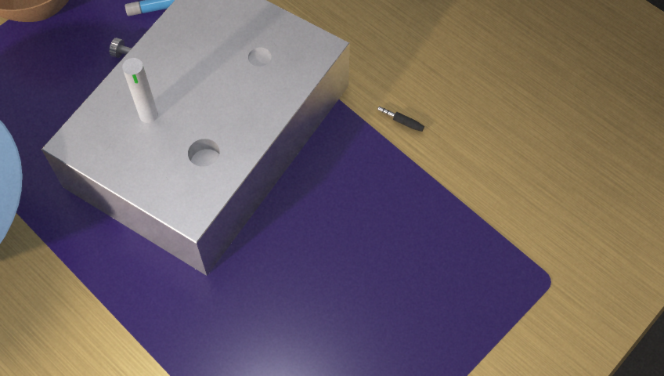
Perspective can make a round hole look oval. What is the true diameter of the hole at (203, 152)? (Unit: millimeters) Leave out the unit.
21
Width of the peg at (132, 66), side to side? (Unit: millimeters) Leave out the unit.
13
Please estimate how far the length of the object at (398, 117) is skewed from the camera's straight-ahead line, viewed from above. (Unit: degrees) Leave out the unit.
61
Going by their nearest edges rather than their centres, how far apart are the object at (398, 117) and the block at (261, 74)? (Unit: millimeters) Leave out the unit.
29
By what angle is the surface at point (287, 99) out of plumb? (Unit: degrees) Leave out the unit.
90
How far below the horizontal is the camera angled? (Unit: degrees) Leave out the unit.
63
